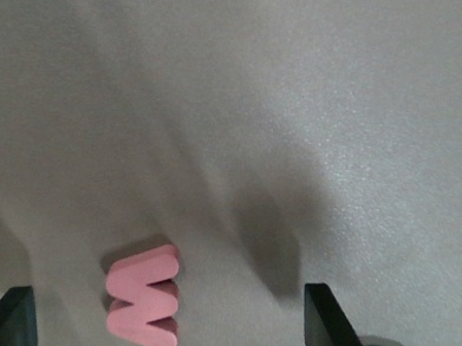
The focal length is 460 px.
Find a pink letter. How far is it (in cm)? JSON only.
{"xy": [142, 288], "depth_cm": 14.8}
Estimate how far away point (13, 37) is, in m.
0.141
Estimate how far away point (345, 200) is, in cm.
15.2
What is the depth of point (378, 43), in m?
0.142
